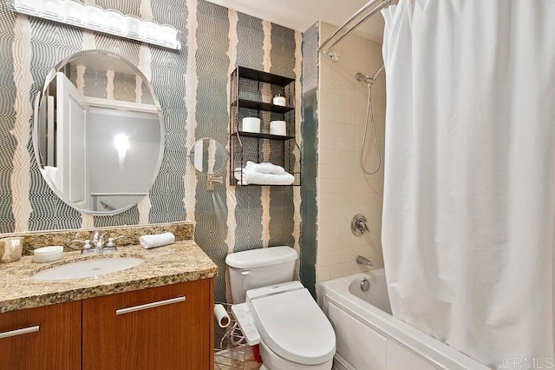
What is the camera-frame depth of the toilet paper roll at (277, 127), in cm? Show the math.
Edge pixels: (269, 128), (286, 128)
Physical size parallel to the image plane ≈ 11.9 cm
Size in pixels = 286 - 269 = 17 px
Focal length ≈ 260 px
Depth = focal length × physical size / size in pixels = 260 × 11.9 / 17 = 182.0 cm
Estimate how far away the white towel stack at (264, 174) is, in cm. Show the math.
Edge pixels: (233, 175), (294, 176)
Physical size parallel to the image plane ≈ 38.9 cm
Size in pixels = √((294 - 233)² + (176 - 175)²) = 61 px
Depth = focal length × physical size / size in pixels = 260 × 38.9 / 61 = 165.8 cm
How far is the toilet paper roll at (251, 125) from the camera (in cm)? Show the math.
Edge pixels: (241, 125), (260, 125)
Physical size parallel to the image plane ≈ 12.5 cm
Size in pixels = 260 - 241 = 19 px
Depth = focal length × physical size / size in pixels = 260 × 12.5 / 19 = 171.1 cm
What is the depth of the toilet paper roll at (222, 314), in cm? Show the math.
Edge pixels: (215, 303), (227, 327)
Physical size parallel to the image plane ≈ 13.6 cm
Size in pixels = √((227 - 215)² + (327 - 303)²) = 27 px
Depth = focal length × physical size / size in pixels = 260 × 13.6 / 27 = 131.0 cm
